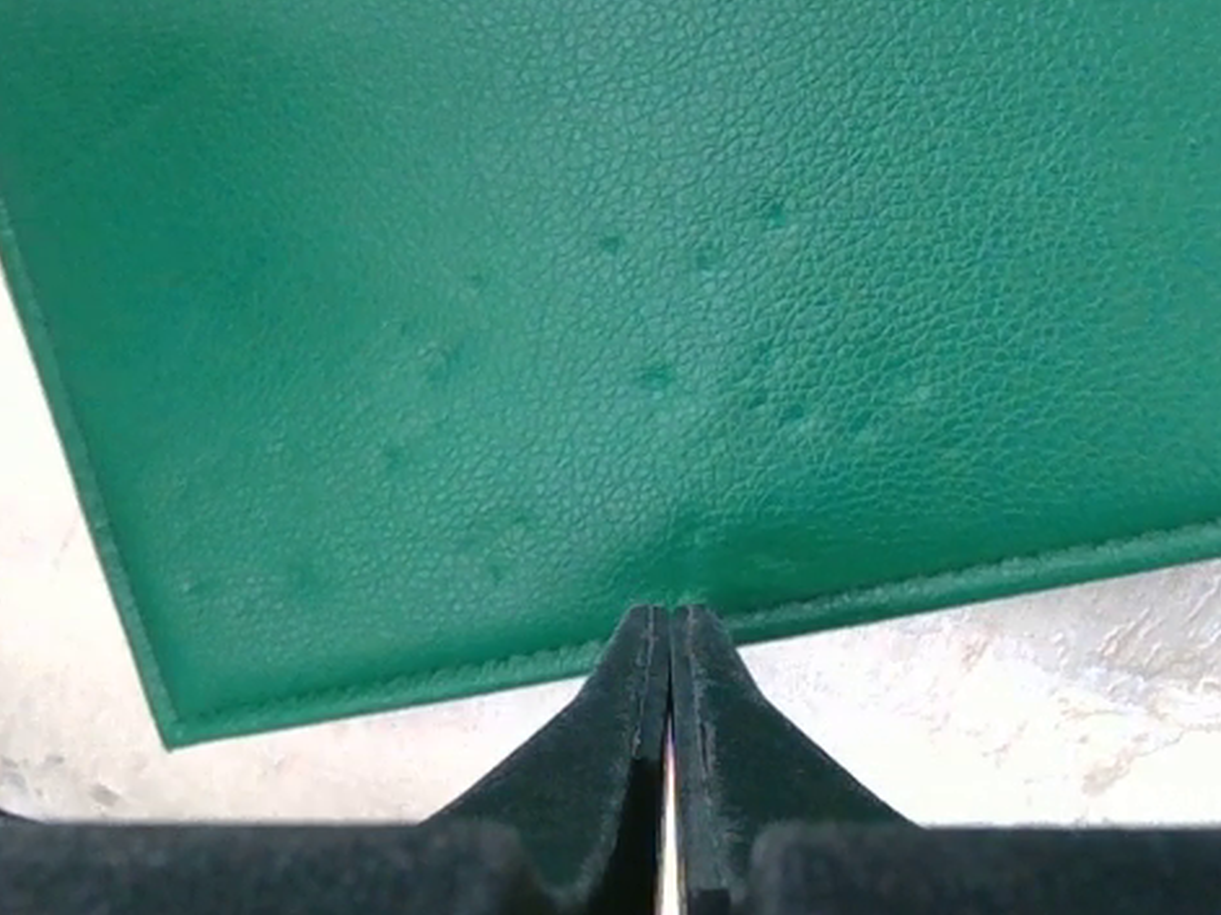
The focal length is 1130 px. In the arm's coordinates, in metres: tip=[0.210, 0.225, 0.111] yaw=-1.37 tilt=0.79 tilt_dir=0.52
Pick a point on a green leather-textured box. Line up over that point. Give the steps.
Green leather-textured box: pixel (810, 250)
Spot straight below the gripper: (693, 610)
Offset right in the picture: about 0.017 m
Offset up in the picture: about 0.050 m
Picture right, in the arm's axes = (cos(yaw), sin(yaw)) = (cos(-1.37), sin(-1.37)) = (0.199, -0.980)
Picture up, in the arm's axes = (-sin(yaw), cos(yaw)) = (0.980, 0.199)
Move = offset right * picture right + offset up * picture up = 0.017 * (0.199, -0.980) + 0.050 * (0.980, 0.199) = (0.052, -0.007) m
Goal = tip + move = (0.210, 0.225) + (0.052, -0.007) = (0.262, 0.218) m
Length of the move = sqrt(0.052^2 + (-0.007)^2) = 0.052 m
Already lined up (within 0.02 m)? 0.052 >= 0.02, so no
